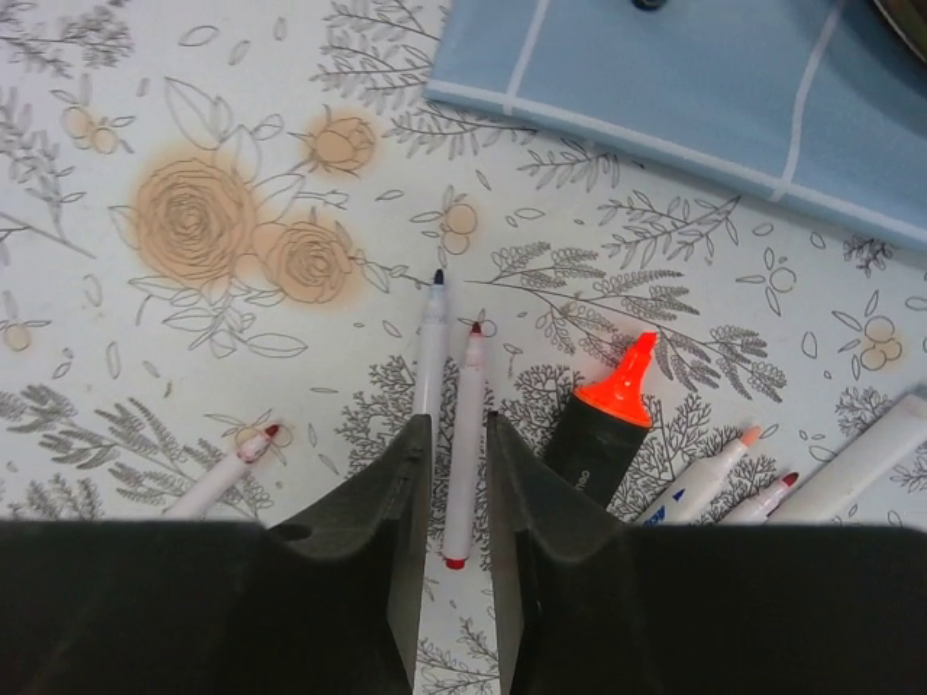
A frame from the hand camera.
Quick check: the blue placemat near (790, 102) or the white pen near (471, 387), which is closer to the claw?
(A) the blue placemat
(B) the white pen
B
